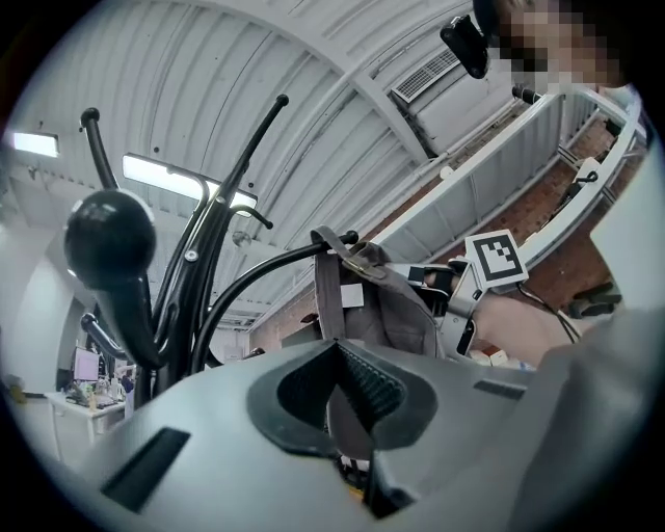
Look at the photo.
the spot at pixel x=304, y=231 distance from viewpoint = 2.01m.
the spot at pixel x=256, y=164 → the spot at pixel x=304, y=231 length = 0.99m.
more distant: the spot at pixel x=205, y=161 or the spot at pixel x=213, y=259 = The spot at pixel x=205, y=161.
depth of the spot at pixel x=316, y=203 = 1.71m.
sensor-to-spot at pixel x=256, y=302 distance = 3.41m.
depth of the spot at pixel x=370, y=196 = 1.77m.
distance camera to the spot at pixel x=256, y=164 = 1.21m.
